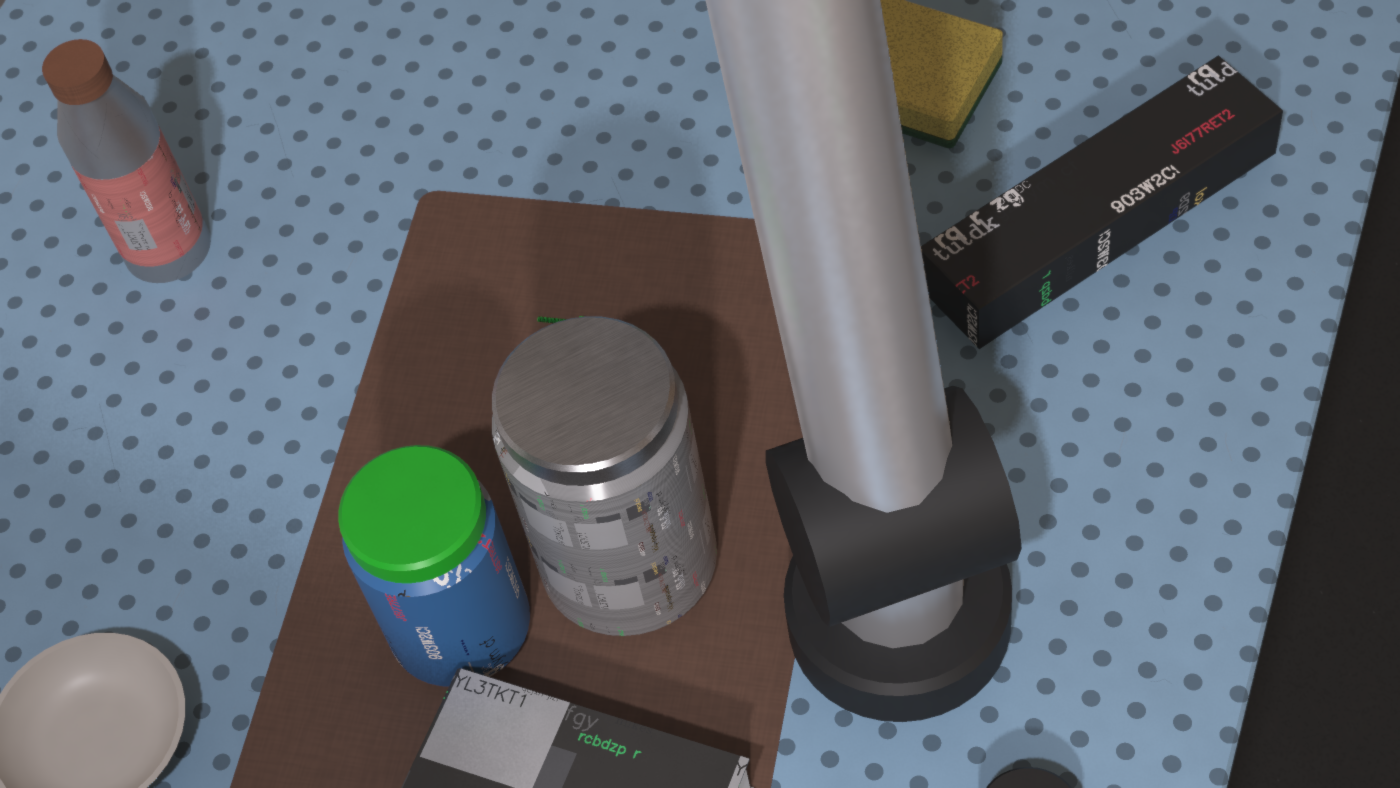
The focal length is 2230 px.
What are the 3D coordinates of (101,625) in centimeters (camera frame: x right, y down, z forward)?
(-28.4, 11.0, 105.7)

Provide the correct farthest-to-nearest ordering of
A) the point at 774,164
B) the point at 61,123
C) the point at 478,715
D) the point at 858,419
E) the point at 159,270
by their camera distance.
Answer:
the point at 159,270, the point at 61,123, the point at 478,715, the point at 858,419, the point at 774,164

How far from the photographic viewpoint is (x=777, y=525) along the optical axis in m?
1.047

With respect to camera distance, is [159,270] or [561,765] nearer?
[561,765]

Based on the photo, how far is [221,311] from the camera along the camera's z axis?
115.1 centimetres

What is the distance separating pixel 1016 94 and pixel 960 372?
17.8cm

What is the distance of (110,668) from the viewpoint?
1034 mm

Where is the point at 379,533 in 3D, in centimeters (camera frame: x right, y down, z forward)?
(-13.5, 5.9, 93.4)

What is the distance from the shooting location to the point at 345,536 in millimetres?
936

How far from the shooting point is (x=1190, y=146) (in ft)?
3.603

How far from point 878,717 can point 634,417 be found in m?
0.184

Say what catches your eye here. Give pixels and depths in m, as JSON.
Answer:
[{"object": "bottle", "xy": [125, 165], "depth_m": 1.088}, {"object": "bowl", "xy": [90, 715], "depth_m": 1.027}]

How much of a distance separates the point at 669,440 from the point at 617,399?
0.028m

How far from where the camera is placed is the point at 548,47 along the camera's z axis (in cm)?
122.7

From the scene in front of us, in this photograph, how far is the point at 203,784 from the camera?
1.006 m

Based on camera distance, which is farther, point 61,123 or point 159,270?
point 159,270

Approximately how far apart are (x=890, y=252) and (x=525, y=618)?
0.300m

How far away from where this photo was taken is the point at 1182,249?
110.9 cm
